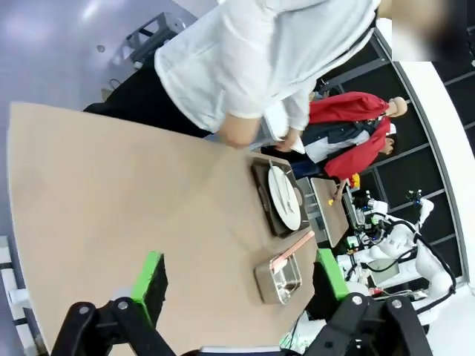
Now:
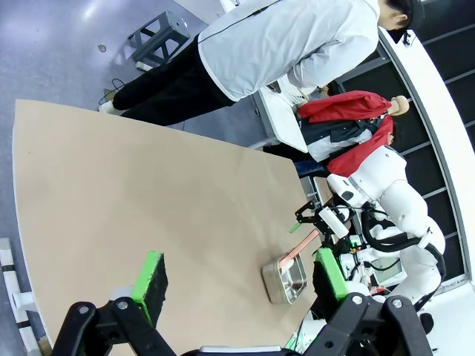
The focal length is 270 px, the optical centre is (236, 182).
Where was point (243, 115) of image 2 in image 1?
hidden
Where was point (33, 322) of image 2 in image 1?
[30, 319]
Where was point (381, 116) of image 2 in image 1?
[379, 118]
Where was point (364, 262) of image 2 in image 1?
[361, 264]
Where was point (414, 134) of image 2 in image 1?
[412, 136]
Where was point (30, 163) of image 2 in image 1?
[25, 163]
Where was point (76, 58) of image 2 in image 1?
[74, 59]
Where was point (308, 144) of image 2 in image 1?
[305, 145]
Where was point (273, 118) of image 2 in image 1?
[270, 119]
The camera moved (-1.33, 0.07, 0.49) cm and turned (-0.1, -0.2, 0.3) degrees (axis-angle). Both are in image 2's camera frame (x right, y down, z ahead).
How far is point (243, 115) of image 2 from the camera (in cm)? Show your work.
In image 1: hidden, so can't triangulate
Estimated depth ≈ 317.5 cm
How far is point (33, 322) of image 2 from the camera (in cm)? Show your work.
In image 1: (30, 319)
Lens distortion: too large to triangulate
Estimated depth ≈ 76.9 cm
